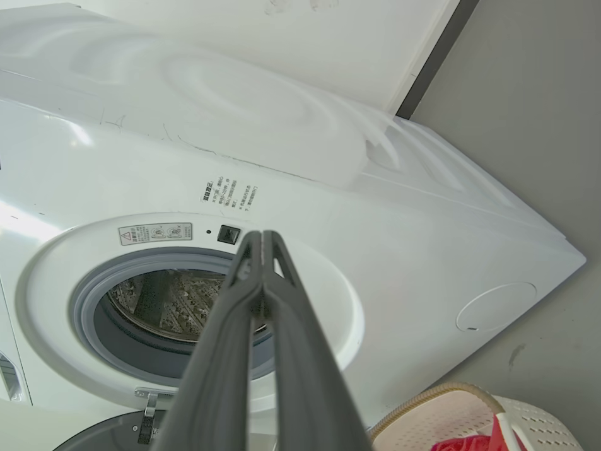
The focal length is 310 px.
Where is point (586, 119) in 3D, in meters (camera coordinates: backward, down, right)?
(-0.506, -0.159, 0.428)

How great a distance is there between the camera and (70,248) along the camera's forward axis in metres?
0.320

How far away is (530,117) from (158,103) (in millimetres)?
625

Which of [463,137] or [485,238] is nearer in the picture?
[485,238]

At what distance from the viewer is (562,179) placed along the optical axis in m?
0.520

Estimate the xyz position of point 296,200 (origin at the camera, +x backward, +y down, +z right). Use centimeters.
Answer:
(-30.8, -2.5, -0.4)

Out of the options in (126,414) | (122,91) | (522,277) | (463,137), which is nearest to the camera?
(122,91)

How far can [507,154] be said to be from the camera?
2.039 feet

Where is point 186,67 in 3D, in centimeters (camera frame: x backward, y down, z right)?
(-45.6, -24.3, -17.5)

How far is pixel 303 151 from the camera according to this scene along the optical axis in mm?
354

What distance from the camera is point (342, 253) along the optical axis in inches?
14.22

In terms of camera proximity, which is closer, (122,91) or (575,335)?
(122,91)

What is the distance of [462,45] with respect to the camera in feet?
2.606

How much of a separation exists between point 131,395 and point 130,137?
52.1 cm

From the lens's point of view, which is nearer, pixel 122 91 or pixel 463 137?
pixel 122 91

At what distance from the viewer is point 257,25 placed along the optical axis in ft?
2.386

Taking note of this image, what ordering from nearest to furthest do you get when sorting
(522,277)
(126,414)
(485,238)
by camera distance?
(485,238) → (522,277) → (126,414)

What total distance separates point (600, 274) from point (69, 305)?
709mm

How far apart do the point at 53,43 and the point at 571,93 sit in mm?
754

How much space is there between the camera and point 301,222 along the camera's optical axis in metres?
0.326

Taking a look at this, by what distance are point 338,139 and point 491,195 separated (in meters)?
0.260

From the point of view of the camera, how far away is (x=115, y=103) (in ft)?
0.885

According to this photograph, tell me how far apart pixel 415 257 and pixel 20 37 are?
0.527 meters
